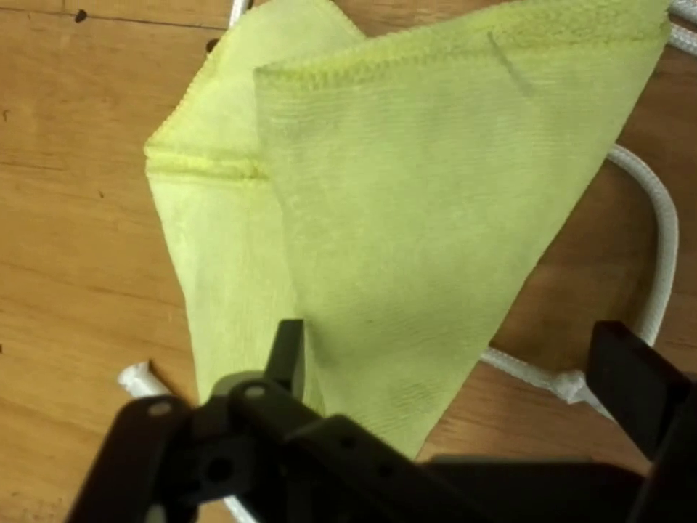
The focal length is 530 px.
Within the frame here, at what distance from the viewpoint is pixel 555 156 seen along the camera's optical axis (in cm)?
16.4

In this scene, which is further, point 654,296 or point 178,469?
point 654,296

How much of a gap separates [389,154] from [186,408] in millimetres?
88

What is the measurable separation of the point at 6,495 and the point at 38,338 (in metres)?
0.084

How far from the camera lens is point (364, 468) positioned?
0.085m

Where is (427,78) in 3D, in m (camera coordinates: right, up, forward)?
(0.022, 0.051, 0.149)

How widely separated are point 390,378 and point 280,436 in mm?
82

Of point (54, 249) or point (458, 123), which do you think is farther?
point (54, 249)

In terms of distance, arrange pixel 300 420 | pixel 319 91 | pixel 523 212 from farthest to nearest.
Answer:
pixel 523 212 → pixel 319 91 → pixel 300 420

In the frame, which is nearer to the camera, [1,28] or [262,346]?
[262,346]

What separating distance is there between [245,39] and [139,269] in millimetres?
114

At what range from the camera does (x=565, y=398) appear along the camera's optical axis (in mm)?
196

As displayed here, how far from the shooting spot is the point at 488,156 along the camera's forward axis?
0.159 m

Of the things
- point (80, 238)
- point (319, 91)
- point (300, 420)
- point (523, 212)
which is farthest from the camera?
point (80, 238)

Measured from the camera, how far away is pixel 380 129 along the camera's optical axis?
15.0 cm

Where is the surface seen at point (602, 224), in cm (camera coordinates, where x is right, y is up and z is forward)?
(9.2, 1.4, 19.3)

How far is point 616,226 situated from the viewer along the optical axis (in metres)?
0.192

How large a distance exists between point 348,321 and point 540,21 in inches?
4.05

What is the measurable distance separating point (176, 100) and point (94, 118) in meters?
0.043

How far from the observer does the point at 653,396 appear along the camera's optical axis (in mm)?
128

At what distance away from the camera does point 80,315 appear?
0.252 metres

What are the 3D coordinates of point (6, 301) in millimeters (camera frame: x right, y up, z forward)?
(-168, -20, 262)

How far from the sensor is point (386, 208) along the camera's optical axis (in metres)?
0.157
